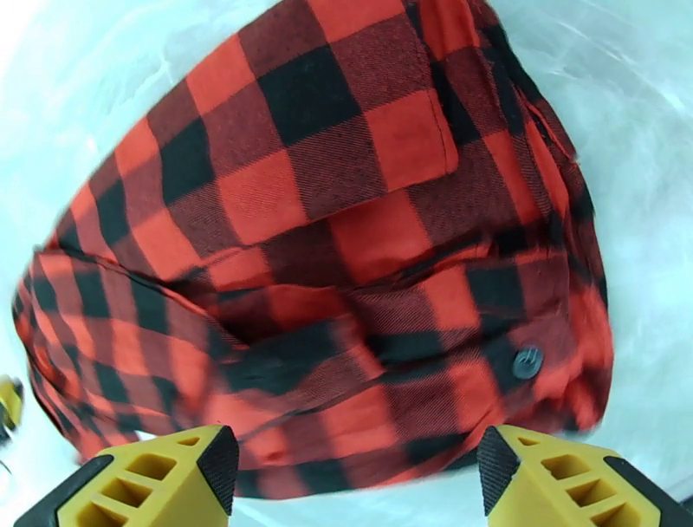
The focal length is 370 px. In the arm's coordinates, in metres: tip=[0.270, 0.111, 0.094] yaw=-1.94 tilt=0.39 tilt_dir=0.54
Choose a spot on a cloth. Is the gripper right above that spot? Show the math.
Cloth: at (346, 217)
Going straight down, the gripper lands at: (414, 335)
Offset right in the image ≈ -0.033 m
Offset up in the image ≈ 0.052 m
Image right, in the arm's axes = (cos(yaw), sin(yaw)) = (cos(-1.94), sin(-1.94)) = (-0.361, -0.933)
Image up, in the arm's axes = (-sin(yaw), cos(yaw)) = (0.933, -0.361)
Move = offset right · image right + offset up · image up = -0.033 · (-0.361, -0.933) + 0.052 · (0.933, -0.361) = (0.060, 0.012) m
Target = tip + move = (0.270, 0.111) + (0.060, 0.012) = (0.330, 0.123) m
Distance to move = √(0.060² + 0.012²) = 0.061 m
Lined up (within 0.02 m)? 0.061 ≥ 0.02, so no
